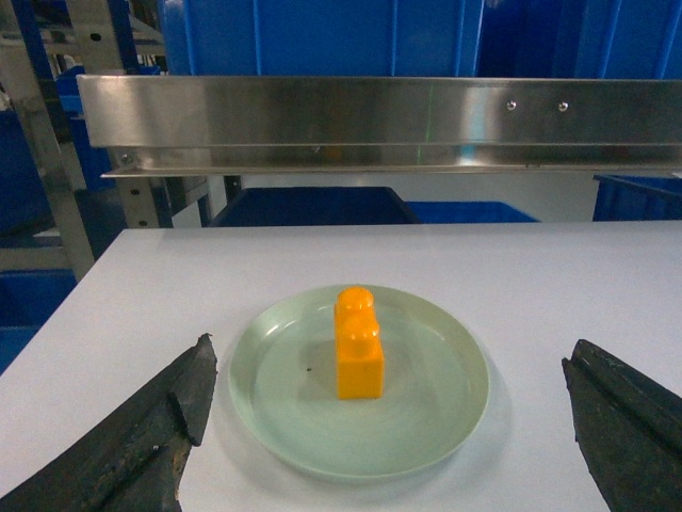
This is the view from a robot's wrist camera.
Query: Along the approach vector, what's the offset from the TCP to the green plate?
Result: Approx. 11.5 centimeters.
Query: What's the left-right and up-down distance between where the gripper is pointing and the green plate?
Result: 5.7 centimeters to the right, 15.6 centimeters down.
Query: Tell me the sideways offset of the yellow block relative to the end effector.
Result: 0.1 centimeters to the left.
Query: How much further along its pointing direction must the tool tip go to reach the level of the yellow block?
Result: Approx. 13.6 centimeters.
